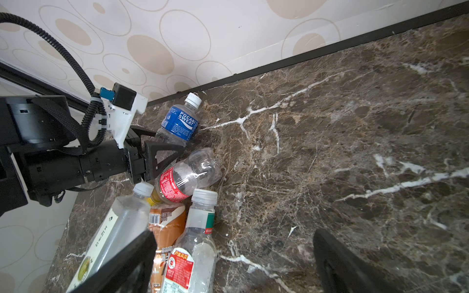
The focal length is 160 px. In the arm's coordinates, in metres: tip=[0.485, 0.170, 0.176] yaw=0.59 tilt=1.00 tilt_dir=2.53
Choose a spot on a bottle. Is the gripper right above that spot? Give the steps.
Bottle: pixel (189, 273)
Spot straight below the gripper: (290, 231)
Error right in the picture ≈ -0.117 m
Error up in the picture ≈ -0.044 m
Picture right, in the arm's axes = (cos(yaw), sin(yaw)) = (cos(0.59), sin(0.59)) = (0.831, 0.556)
Picture up, in the arm's axes = (-sin(yaw), cos(yaw)) = (-0.556, 0.831)
Move = error right × picture right + error up × picture up = -0.117 × (0.831, 0.556) + (-0.044) × (-0.556, 0.831) = (-0.073, -0.102) m
New position = tip + move = (0.485, 0.170) + (-0.073, -0.102) = (0.412, 0.068) m
Distance to move = √((-0.073)² + (-0.102)²) = 0.125 m
Lined up (within 0.02 m)? 0.125 ≥ 0.02, so no
